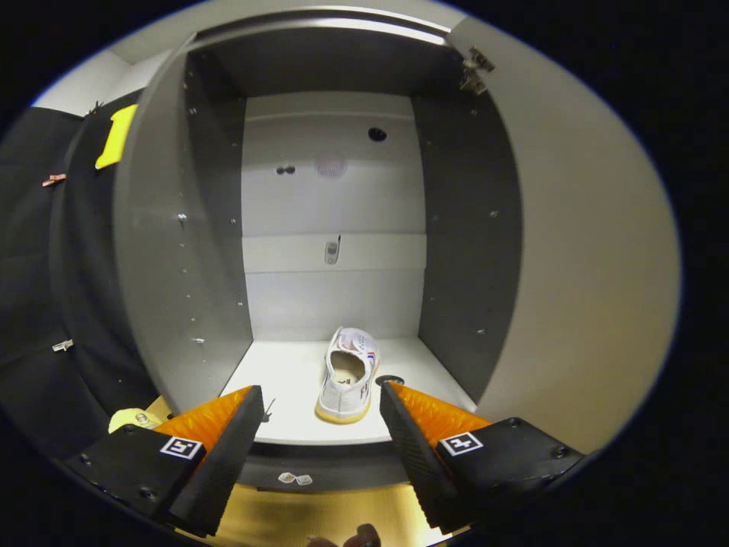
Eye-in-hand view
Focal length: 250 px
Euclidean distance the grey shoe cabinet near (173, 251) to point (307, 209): 28.1 cm
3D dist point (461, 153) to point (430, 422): 38.1 cm
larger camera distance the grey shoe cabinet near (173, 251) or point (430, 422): the grey shoe cabinet near (173, 251)
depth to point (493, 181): 26.3 cm
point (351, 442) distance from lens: 22.4 cm
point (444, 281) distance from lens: 41.4 cm
